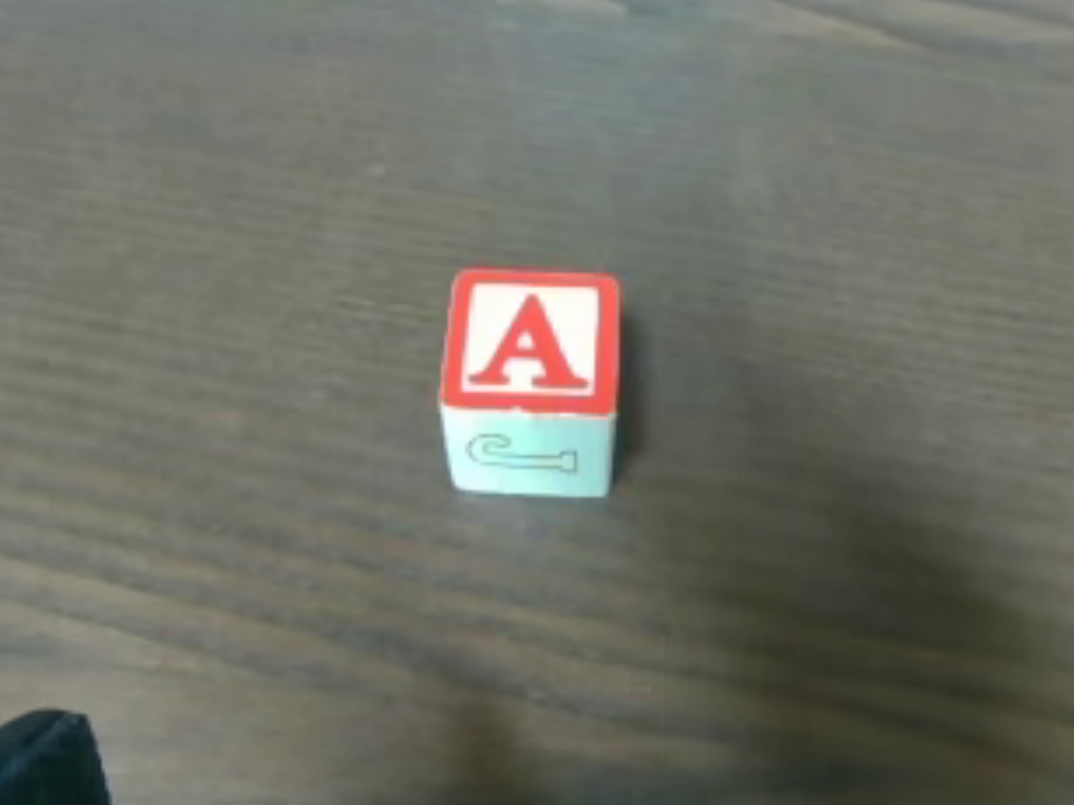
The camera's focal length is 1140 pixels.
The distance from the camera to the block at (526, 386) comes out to 193 mm.
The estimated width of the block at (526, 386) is 30 mm.
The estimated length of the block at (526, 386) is 42 mm.
